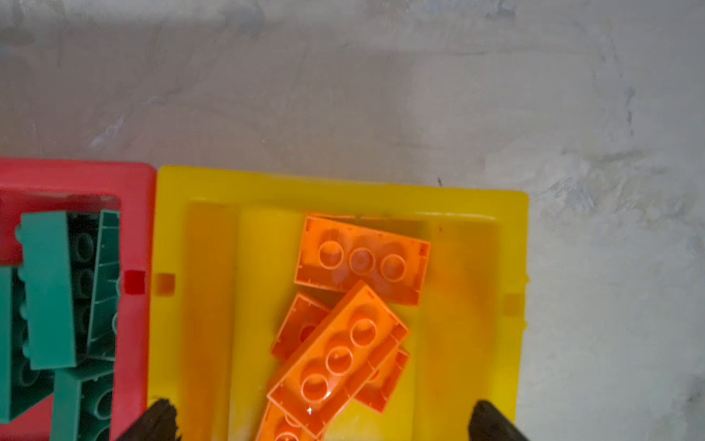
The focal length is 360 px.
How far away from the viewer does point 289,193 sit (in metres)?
0.111

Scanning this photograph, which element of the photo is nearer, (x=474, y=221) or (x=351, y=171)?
(x=474, y=221)

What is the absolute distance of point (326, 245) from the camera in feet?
0.578

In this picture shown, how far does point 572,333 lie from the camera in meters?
0.207

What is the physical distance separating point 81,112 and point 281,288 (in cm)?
13.4

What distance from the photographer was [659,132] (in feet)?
0.702

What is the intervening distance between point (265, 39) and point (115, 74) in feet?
0.261

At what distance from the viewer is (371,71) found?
0.637 ft

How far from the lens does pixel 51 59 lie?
0.174 metres

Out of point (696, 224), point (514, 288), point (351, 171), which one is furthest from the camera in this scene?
point (696, 224)

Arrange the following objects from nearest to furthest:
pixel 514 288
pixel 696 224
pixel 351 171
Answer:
pixel 514 288, pixel 351 171, pixel 696 224

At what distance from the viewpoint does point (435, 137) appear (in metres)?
0.198

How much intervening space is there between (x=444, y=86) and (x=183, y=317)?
0.167 m

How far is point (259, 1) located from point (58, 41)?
0.106 m

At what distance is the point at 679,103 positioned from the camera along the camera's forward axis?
0.215 m

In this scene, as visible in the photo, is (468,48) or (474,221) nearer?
(474,221)

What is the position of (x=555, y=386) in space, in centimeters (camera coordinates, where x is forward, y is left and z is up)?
(20.6, -11.1, -8.6)

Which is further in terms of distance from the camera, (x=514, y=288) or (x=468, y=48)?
(x=468, y=48)

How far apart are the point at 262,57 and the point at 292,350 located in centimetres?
14.2

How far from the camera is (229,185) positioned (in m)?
0.109

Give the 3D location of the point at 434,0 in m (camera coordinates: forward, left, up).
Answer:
(0.199, -0.043, 0.110)

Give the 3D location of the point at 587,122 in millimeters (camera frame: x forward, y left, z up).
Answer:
(209, -127, 50)

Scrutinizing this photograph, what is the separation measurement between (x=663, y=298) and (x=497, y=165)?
117 millimetres
